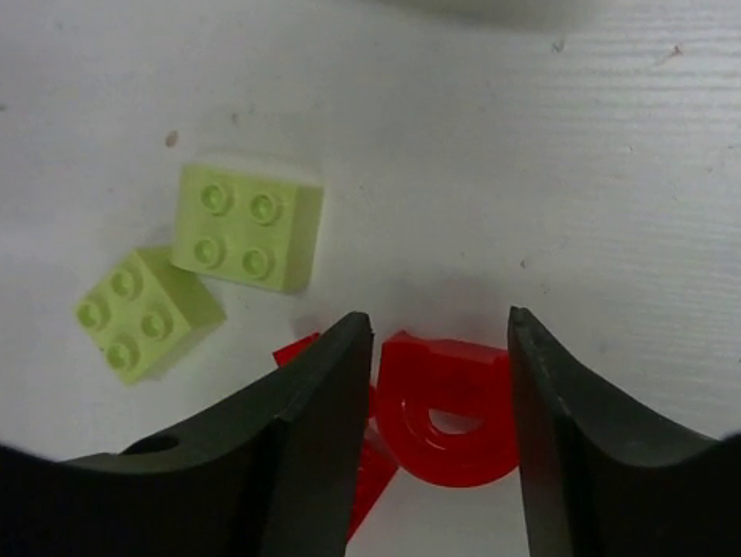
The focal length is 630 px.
Query: need width of the lime green lego @ x=245, y=229
Give it in centimeters. Reply in plain English.
Result: About 4.2 centimeters.
